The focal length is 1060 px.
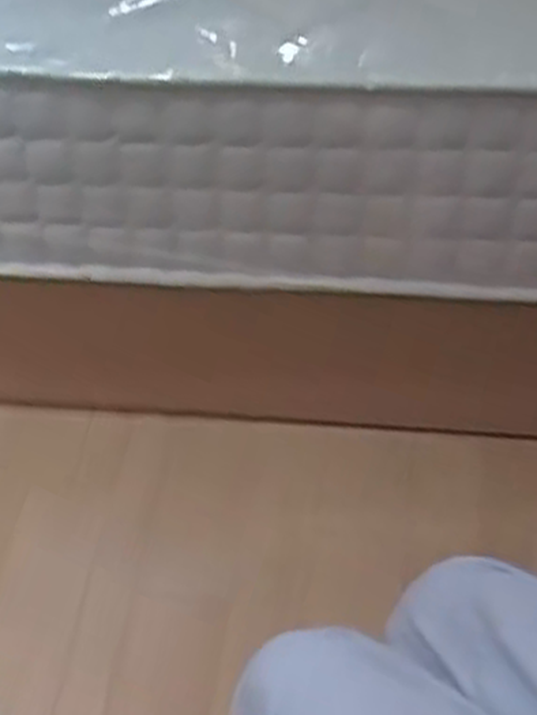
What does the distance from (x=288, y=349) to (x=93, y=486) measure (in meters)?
0.33

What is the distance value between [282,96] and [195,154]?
0.11 metres

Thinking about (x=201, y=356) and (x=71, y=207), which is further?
(x=201, y=356)

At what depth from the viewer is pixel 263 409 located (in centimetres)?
131.6

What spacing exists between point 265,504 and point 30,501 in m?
0.30

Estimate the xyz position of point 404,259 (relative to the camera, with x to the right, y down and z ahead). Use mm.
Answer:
(136, -97, 1094)

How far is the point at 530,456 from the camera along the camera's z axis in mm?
1316

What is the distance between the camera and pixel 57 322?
1223mm

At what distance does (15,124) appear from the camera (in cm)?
105.5

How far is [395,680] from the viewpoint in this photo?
527 mm

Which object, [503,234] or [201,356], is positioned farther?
[201,356]

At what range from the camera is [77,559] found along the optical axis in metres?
1.34

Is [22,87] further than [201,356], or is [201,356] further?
[201,356]

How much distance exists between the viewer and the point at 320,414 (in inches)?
51.77

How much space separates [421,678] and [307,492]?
0.81 m

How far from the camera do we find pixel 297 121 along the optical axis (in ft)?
3.29

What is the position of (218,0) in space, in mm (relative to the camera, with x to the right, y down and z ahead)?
(-50, -349, 1087)

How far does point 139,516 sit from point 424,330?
44.6 cm

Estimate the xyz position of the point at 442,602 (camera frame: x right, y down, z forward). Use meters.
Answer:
(0.109, 0.155, 0.662)

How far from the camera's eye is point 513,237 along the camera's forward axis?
1.06 metres

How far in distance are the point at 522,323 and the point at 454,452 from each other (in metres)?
0.21
